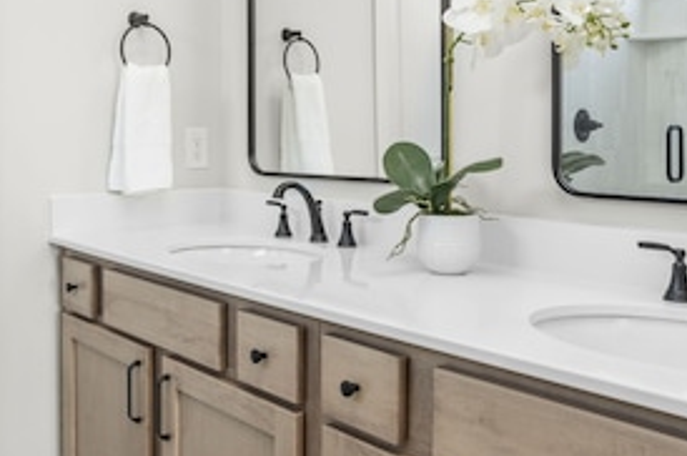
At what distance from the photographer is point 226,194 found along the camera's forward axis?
2.34 meters

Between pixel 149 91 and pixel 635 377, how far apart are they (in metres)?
1.52

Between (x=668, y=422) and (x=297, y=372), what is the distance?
60cm

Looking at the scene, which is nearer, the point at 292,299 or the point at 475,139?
the point at 292,299

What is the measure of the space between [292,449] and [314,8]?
116 centimetres

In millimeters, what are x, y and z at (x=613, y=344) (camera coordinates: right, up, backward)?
(405, -171, -1296)

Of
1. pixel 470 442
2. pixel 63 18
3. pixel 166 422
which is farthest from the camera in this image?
pixel 63 18

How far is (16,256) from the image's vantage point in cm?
196

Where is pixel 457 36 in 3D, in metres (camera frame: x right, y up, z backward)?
(0.23, 0.40, -1.66)

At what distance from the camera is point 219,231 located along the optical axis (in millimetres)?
2198

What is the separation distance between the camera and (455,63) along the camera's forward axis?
171 cm

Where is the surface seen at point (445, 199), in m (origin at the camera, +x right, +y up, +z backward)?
(0.19, 0.06, -1.56)

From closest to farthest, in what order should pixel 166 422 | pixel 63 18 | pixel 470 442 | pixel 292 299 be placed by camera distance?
pixel 470 442, pixel 292 299, pixel 166 422, pixel 63 18

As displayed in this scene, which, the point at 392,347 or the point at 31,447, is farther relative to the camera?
the point at 31,447

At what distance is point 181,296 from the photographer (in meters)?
1.56

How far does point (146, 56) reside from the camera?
2160mm

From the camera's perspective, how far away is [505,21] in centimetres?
140

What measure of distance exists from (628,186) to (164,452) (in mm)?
1039

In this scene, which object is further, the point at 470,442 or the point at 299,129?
the point at 299,129

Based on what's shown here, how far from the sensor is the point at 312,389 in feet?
4.36

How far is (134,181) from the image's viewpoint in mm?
2059

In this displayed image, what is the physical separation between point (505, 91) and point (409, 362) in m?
0.71

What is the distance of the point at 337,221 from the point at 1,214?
2.76ft
